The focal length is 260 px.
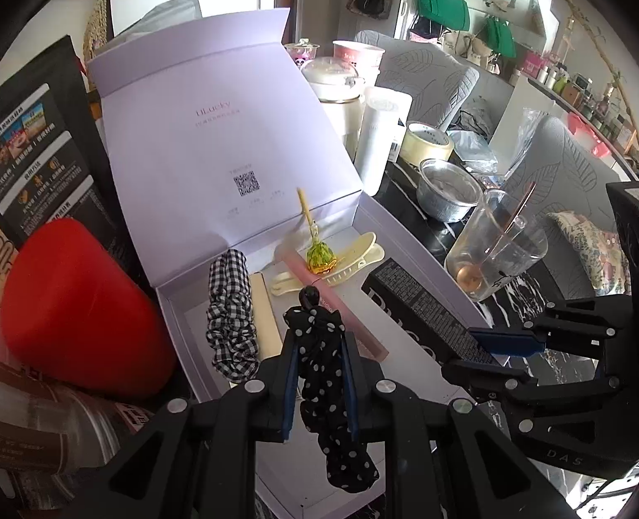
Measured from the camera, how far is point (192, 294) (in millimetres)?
212

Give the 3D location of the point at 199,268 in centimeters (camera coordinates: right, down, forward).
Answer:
(-10.0, 0.7, 19.6)

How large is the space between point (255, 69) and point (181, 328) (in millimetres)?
275

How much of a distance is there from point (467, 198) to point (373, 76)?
0.824 feet

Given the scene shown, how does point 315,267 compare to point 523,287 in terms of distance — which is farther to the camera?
point 523,287

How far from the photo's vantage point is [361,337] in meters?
0.21

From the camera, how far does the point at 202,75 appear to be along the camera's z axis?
7.71 inches

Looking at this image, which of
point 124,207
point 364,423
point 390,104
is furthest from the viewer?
point 390,104

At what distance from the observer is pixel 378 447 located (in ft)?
0.55

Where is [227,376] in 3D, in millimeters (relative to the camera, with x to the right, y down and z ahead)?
(-55, 69, 132)

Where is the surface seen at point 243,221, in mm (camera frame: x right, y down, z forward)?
(-65, -33, 208)

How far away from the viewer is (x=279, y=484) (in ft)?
0.47

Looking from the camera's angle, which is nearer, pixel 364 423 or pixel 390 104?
pixel 364 423

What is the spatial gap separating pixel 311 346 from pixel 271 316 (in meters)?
0.08

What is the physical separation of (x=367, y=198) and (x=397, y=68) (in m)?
0.57

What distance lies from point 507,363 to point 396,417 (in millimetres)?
257

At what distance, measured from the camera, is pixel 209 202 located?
0.646 ft

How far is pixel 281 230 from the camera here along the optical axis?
228mm

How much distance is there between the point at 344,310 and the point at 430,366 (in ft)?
0.34

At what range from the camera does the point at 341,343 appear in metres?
0.11

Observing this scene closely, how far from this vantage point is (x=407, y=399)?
0.224 ft

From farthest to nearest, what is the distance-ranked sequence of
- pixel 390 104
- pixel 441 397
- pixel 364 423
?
pixel 390 104 > pixel 441 397 > pixel 364 423

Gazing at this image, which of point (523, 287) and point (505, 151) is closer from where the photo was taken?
point (523, 287)
